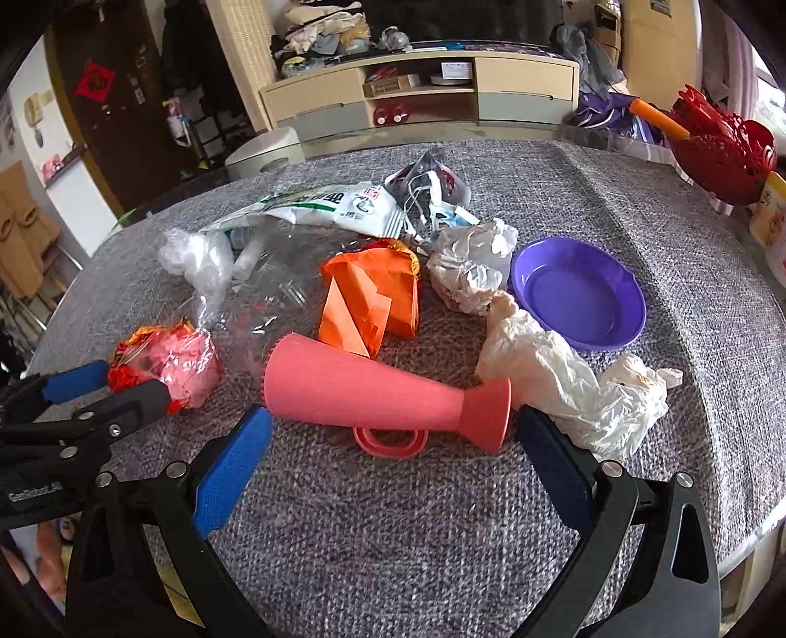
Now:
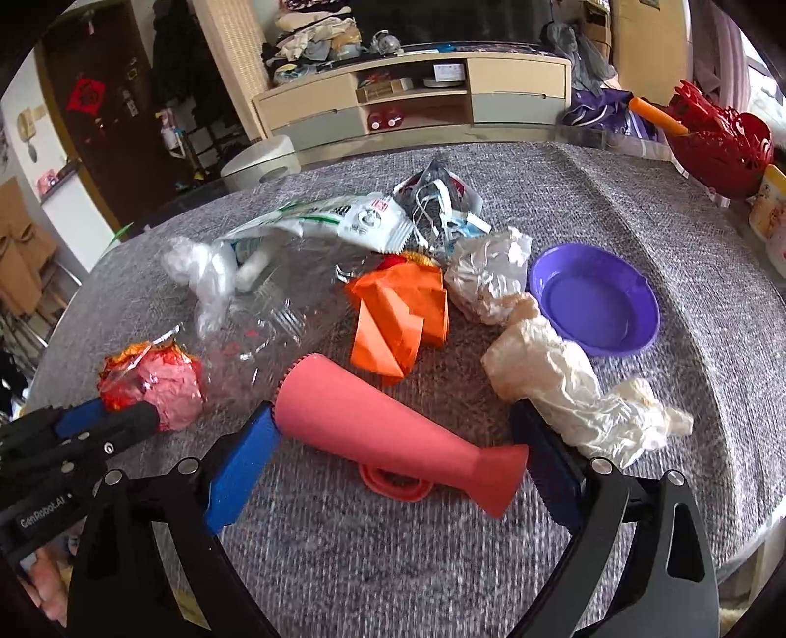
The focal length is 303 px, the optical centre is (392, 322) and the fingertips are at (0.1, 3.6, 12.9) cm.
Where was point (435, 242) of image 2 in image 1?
[422, 231]
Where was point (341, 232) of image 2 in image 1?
[337, 218]
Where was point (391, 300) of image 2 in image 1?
[360, 279]
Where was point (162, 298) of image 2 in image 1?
[159, 281]
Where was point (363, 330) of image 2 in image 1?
[332, 306]
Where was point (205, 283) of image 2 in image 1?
[203, 275]
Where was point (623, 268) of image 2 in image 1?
[610, 263]
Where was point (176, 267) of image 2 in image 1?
[171, 260]
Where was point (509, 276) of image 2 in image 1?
[492, 266]
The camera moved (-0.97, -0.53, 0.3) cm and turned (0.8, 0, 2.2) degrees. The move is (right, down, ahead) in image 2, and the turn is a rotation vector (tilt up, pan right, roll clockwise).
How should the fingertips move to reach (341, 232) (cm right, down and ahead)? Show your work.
Match in image 1: (337, 218)
Lens distortion: too large to triangulate
Depth ≈ 14.0 cm
Right of the camera ≈ -2.4 cm
Down from the camera ≈ -4.4 cm
From the fingertips = (right, down, depth) - fingertips = (-2.4, -4.4, 14.0) - (0.1, 3.6, 12.9) = (-2.5, -8.0, 1.1) cm
Between the fingers? no
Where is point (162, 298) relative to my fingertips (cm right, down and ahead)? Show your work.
Match in image 1: (159, 281)
Lens distortion: too large to triangulate
Depth ≈ 22.1 cm
Right of the camera ≈ -21.2 cm
Down from the camera ≈ -2.3 cm
From the fingertips = (right, down, depth) - fingertips = (-21.2, -2.3, 22.1) - (0.1, 3.6, 12.9) = (-21.3, -5.9, 9.2) cm
Between the fingers? no
